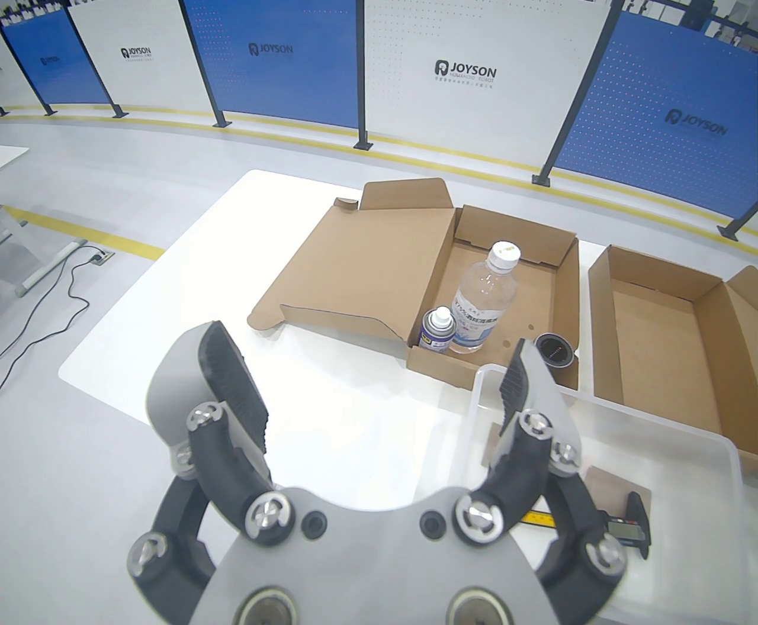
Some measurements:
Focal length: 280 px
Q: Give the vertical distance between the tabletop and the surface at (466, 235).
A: 2.8 cm
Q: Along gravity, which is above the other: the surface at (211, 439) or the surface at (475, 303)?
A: The surface at (211, 439)
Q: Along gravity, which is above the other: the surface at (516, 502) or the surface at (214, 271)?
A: The surface at (516, 502)
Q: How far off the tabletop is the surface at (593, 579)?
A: 31.0 cm
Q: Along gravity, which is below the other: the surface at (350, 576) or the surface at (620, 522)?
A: The surface at (620, 522)
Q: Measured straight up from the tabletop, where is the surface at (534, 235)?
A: 5.8 cm
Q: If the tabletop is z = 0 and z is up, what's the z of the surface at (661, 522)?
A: 0.0 cm
